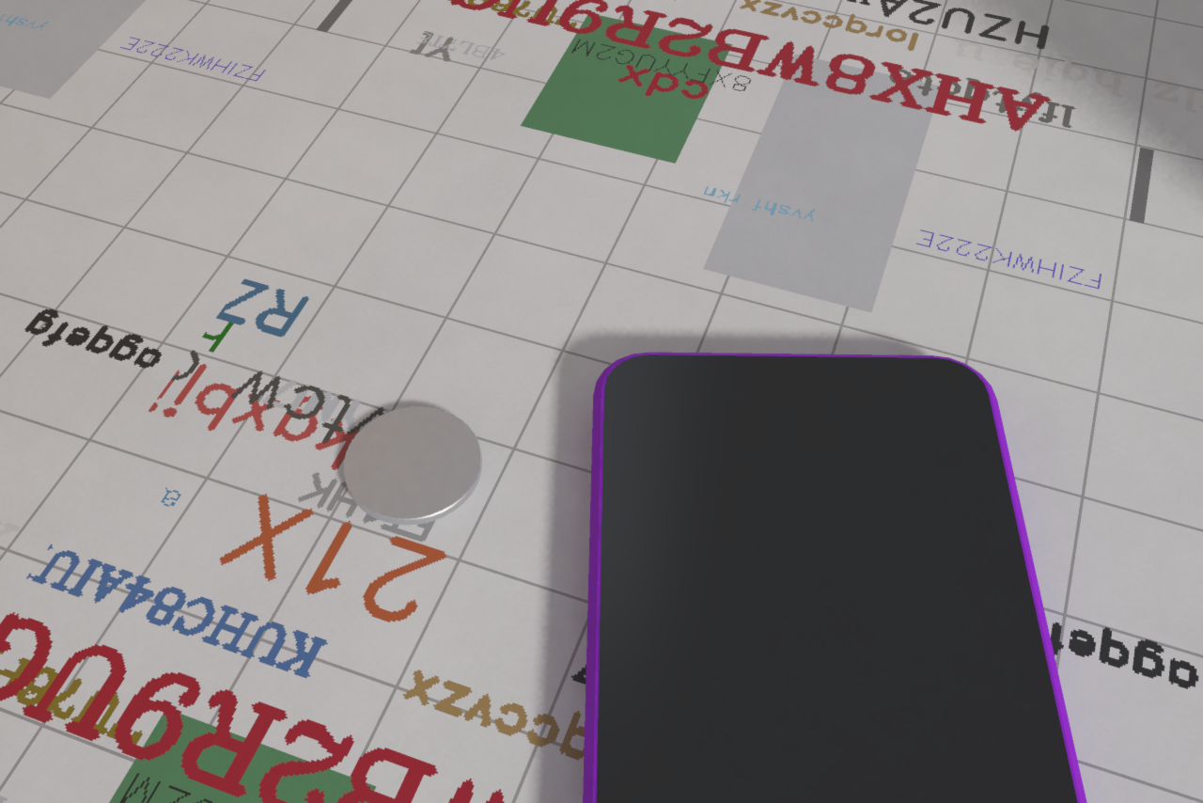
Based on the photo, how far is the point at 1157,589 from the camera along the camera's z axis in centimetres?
20.7

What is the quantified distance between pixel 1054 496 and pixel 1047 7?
14.6 cm

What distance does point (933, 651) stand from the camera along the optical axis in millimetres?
191

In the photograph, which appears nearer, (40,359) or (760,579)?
(760,579)

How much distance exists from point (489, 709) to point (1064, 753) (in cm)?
8.7

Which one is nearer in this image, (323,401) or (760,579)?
(760,579)

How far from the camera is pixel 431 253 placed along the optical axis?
254 millimetres

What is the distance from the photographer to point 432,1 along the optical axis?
12.06 inches

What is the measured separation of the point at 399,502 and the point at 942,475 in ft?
0.307

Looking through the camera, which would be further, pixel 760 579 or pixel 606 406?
pixel 606 406

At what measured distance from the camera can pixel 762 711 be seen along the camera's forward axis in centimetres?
18.5

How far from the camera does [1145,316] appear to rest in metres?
0.244

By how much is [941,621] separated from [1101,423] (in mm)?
60

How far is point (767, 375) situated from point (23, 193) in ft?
0.540

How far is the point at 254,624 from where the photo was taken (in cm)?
20.3

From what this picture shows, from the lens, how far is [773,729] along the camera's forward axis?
0.603 ft

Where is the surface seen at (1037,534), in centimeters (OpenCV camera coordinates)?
(7.5, 2.3, 21.4)

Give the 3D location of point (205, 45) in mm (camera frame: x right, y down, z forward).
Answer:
(-95, -85, 296)

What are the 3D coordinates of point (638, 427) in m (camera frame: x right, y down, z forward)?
(0.007, 0.005, 0.217)

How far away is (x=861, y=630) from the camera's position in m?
0.194

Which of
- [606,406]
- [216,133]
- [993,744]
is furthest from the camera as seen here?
[216,133]

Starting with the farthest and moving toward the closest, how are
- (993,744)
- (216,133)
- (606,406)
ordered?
1. (216,133)
2. (606,406)
3. (993,744)
